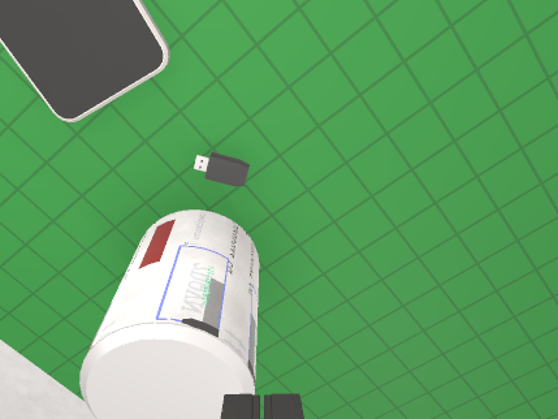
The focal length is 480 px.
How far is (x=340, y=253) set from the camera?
293 mm

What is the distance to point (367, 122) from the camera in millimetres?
258

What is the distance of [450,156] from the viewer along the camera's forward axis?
26.7 cm

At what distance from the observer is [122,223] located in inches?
11.06

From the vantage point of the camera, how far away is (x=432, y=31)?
9.44 inches

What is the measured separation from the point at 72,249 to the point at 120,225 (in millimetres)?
36

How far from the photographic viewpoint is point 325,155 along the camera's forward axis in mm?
266

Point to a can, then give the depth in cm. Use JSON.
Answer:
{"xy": [177, 335], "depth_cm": 18.1}

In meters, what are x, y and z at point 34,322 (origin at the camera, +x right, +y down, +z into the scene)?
(-0.164, 0.076, 0.311)

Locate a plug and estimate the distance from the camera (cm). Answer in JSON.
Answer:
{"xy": [223, 168], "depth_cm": 25.9}

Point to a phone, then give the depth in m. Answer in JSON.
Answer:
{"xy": [55, 8], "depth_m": 0.223}

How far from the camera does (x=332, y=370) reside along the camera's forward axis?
334 mm

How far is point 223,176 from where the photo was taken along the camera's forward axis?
0.261m

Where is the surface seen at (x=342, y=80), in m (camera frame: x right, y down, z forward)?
(0.032, -0.065, 0.249)
